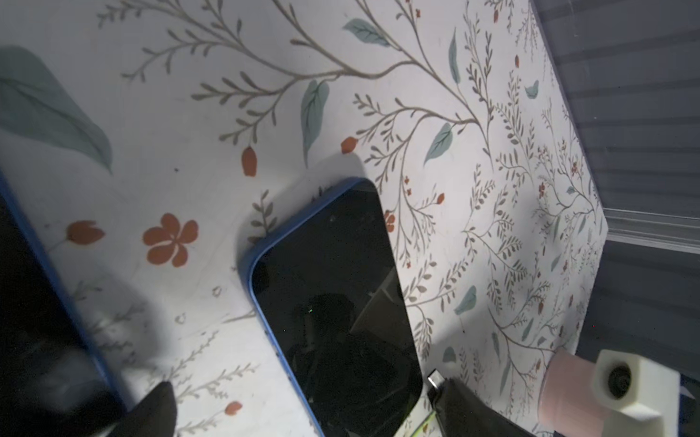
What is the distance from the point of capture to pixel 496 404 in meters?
0.328

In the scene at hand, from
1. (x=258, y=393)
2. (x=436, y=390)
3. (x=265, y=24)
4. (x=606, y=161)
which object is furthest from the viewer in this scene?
(x=606, y=161)

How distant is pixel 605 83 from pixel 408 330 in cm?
34.1

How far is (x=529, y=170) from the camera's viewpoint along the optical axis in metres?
0.299

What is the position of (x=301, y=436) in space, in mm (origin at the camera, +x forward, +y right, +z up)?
(151, -24, -97)

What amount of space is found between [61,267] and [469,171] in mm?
220

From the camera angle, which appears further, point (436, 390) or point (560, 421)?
point (560, 421)

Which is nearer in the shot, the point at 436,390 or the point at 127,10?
the point at 127,10

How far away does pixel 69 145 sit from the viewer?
75 mm

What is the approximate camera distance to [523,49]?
257 mm

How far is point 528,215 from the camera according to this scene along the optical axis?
315 millimetres

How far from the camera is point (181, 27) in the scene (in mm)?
91

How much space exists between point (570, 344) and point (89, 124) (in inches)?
23.46

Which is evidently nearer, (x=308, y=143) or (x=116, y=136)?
(x=116, y=136)

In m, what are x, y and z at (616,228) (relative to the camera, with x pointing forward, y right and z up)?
(0.587, 0.426, -0.014)

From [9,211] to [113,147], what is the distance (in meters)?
0.028

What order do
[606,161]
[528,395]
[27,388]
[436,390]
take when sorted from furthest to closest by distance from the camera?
[606,161], [528,395], [436,390], [27,388]

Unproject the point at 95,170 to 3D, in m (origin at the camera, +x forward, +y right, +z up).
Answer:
(0.080, -0.071, 0.013)

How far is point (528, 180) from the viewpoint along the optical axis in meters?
0.302

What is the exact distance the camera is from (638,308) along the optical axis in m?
0.552

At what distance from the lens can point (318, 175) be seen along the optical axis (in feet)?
0.447

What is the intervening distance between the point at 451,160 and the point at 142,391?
0.630 feet

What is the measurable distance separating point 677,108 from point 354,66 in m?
0.387
